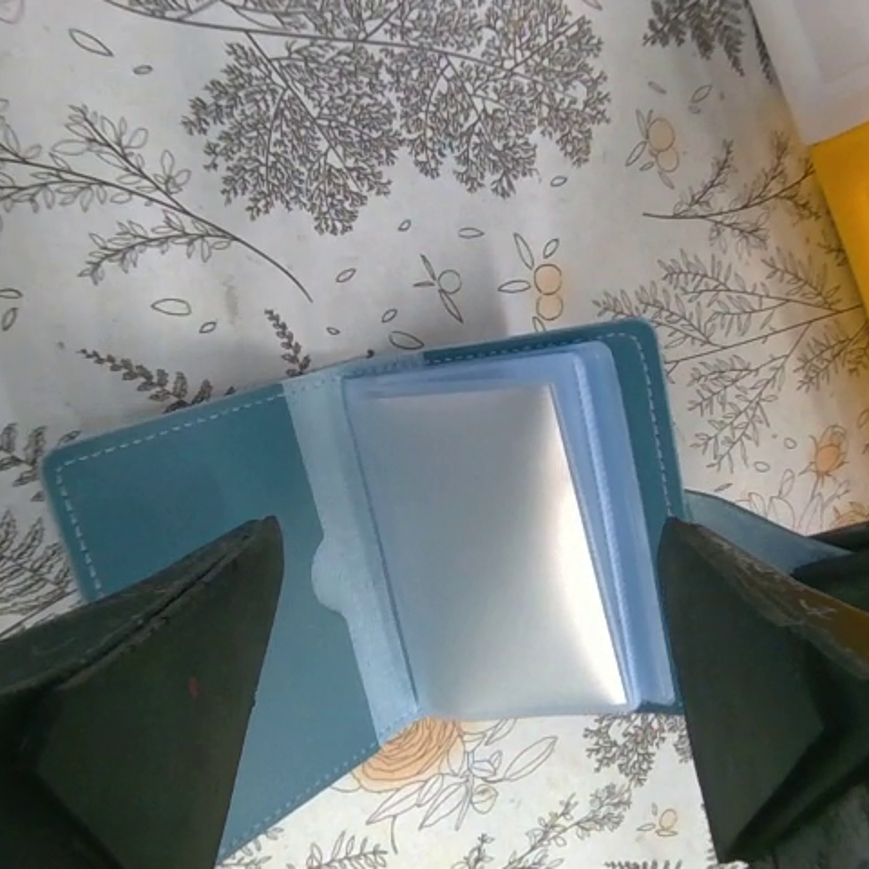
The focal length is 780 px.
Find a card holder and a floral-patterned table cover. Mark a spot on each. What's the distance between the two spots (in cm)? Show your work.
Card holder: pixel (484, 451), depth ≈ 18.7 cm
Floral-patterned table cover: pixel (89, 209), depth ≈ 17.5 cm
Difference across the image ≈ 10.5 cm
Depth difference = 18.7 - 17.5 = 1.2 cm
Straight-line distance = √(difference across the image² + depth difference²) = √(10.5² + 1.2²) = 10.6 cm
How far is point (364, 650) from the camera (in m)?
0.21
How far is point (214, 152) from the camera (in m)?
0.18
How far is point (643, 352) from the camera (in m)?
0.17
